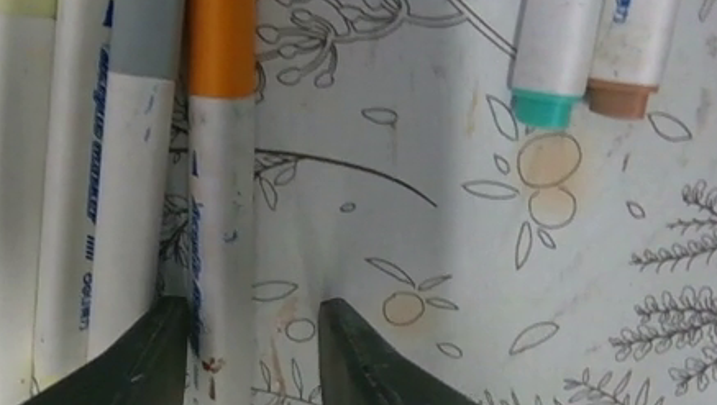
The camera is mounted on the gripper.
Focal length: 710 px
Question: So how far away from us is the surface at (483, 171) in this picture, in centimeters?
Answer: 14.9

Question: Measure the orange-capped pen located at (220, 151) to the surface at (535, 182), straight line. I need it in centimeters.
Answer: 6.4

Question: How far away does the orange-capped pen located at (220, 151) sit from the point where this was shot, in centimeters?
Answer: 13.1

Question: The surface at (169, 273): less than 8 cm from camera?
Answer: no

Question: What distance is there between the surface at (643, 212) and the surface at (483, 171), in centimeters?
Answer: 3.5

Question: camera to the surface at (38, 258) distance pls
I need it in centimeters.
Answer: 13.2

